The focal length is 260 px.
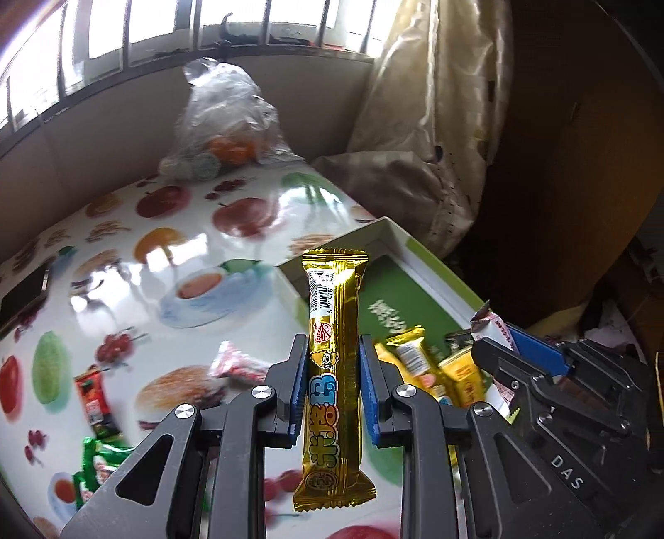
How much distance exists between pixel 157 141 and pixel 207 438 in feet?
1.665

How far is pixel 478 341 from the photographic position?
127 mm

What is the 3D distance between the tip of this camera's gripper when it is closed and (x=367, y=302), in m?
0.126

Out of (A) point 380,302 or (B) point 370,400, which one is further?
(A) point 380,302

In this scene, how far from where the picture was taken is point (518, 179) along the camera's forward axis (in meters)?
0.562

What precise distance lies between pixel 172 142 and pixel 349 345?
49.4cm

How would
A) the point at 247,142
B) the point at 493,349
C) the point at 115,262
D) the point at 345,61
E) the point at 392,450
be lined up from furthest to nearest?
the point at 345,61
the point at 247,142
the point at 115,262
the point at 392,450
the point at 493,349

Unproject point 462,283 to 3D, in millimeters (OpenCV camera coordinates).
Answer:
(136, 5, 236)

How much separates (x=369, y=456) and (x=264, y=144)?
0.403 metres

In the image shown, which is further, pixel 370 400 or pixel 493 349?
pixel 493 349

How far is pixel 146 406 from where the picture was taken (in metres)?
0.152

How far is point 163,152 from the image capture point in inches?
14.43

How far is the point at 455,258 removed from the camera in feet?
2.307

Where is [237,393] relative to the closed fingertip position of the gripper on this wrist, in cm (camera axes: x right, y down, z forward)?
(-7.4, 5.7, 4.9)

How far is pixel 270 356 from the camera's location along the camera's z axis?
0.671 feet

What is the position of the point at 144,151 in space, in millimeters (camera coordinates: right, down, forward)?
(-350, -239, 342)

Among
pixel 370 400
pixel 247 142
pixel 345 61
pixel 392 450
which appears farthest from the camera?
pixel 345 61

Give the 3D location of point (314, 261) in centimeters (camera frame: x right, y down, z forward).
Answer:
(-0.8, -0.9, 13.4)

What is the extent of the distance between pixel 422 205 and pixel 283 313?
46.5 centimetres

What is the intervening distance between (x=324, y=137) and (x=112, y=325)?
1.976 feet

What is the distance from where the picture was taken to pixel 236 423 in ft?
0.205

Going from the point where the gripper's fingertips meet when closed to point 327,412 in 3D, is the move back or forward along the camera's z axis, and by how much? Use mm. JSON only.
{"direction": "back", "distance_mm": 37}

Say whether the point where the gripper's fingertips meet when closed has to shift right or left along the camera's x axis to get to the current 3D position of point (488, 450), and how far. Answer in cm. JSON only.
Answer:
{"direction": "right", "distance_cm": 4.3}

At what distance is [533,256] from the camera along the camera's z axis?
0.647 metres

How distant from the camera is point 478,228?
0.742m

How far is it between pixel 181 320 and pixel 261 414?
0.596 ft

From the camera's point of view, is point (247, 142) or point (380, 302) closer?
point (380, 302)
